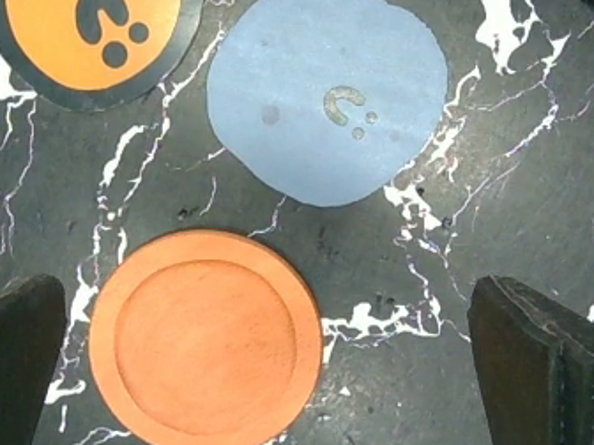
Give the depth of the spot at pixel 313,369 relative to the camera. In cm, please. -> 26.8 centimeters, roughly.
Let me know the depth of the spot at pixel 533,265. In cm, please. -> About 27.0 centimeters.
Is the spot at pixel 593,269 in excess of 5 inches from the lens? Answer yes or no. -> yes
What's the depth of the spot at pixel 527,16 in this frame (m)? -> Its depth is about 0.259 meters.
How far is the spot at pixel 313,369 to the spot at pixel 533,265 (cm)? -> I'd say 9.4 centimeters.
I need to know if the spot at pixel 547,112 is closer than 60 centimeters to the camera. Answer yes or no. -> yes
